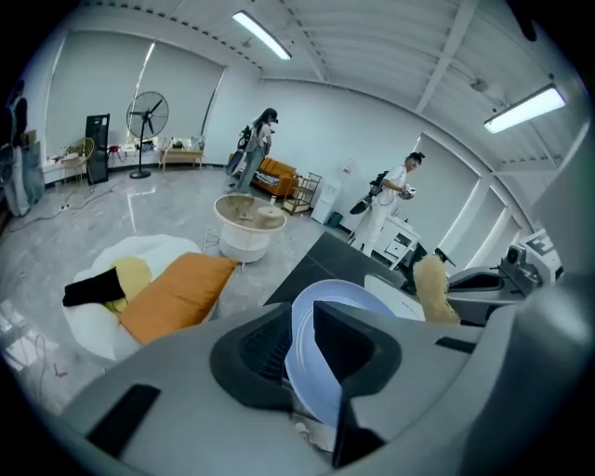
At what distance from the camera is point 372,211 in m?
1.840

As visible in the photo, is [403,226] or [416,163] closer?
[416,163]

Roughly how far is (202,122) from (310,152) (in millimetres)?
2516

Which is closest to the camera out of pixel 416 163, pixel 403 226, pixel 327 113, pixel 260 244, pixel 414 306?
pixel 414 306

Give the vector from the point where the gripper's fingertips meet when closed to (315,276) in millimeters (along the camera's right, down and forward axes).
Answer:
(30, 38, 191)

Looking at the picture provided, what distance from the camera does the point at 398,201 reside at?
7.577 feet

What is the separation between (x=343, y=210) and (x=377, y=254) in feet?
3.602

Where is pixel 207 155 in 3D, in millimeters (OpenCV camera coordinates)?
(-2176, -1921, 2747)

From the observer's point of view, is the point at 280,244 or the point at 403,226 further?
the point at 403,226

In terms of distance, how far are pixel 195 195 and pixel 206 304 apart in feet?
6.090

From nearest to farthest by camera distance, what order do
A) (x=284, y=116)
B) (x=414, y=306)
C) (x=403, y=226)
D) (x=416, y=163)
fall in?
(x=414, y=306) < (x=416, y=163) < (x=403, y=226) < (x=284, y=116)

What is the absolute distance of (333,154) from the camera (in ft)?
8.198

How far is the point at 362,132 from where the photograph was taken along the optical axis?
2.139 m

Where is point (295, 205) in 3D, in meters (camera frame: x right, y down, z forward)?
(-0.054, -0.511, 2.379)

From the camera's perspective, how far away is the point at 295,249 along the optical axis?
1665mm

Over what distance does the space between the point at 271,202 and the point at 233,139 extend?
234.9cm

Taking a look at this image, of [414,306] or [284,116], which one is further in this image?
[284,116]

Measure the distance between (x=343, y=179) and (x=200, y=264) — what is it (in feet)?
8.093

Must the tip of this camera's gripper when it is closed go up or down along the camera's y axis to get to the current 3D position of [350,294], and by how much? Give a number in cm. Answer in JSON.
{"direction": "down", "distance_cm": 6.4}

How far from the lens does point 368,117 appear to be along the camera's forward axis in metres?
1.985

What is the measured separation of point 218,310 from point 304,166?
2.910 m

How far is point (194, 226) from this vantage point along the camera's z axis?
1.257 metres

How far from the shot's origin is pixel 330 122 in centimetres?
229.5

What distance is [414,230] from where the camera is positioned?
2.332 metres

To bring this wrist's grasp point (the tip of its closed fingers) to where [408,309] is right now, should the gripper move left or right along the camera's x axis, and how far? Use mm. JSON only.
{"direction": "right", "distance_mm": 324}

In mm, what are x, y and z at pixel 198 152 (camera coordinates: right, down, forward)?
(-1991, -1650, 2198)

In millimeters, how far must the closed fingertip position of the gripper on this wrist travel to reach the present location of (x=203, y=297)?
588
